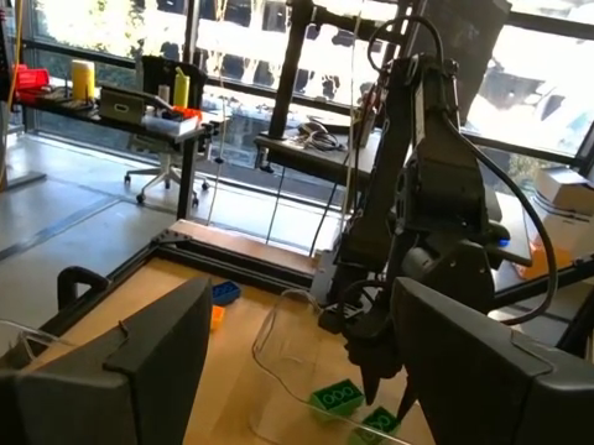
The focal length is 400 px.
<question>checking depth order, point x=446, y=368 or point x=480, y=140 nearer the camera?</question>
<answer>Point x=446, y=368 is in front.</answer>
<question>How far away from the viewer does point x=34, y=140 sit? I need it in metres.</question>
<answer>Roughly 3.66 m from the viewpoint.</answer>
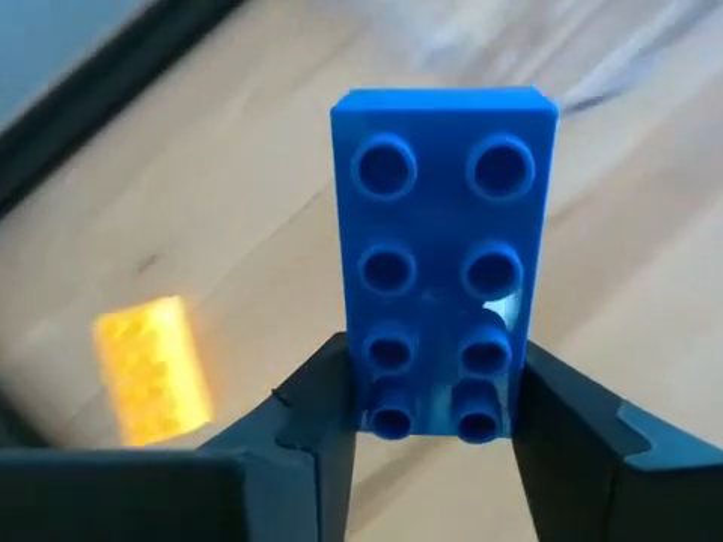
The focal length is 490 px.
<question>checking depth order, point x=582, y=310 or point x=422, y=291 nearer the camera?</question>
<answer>Point x=422, y=291 is in front.</answer>
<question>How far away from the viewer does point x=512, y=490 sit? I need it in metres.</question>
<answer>Roughly 0.24 m from the viewpoint.</answer>
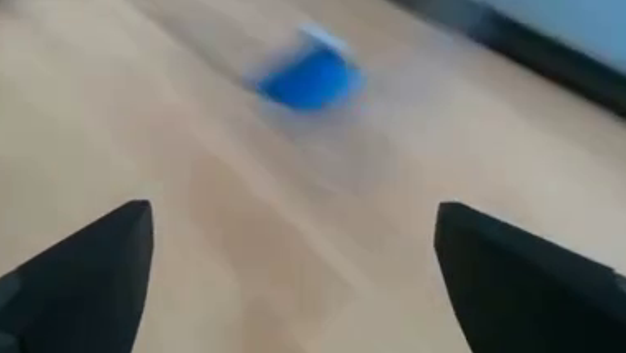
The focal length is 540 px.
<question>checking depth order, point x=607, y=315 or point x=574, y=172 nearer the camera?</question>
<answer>Point x=607, y=315 is in front.</answer>
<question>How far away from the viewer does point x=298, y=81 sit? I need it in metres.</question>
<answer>Roughly 0.39 m from the viewpoint.</answer>
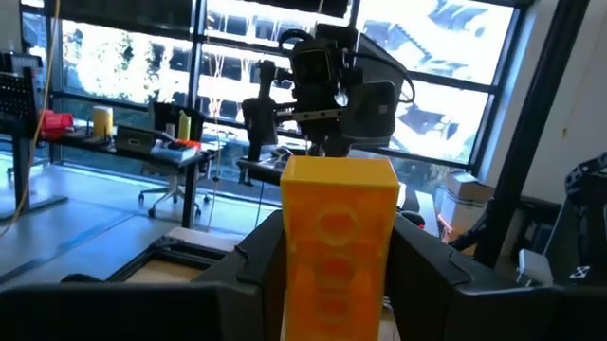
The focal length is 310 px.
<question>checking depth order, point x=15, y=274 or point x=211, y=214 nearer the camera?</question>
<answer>Point x=15, y=274 is in front.</answer>
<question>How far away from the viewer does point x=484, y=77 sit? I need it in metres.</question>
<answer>Roughly 3.19 m from the viewpoint.</answer>
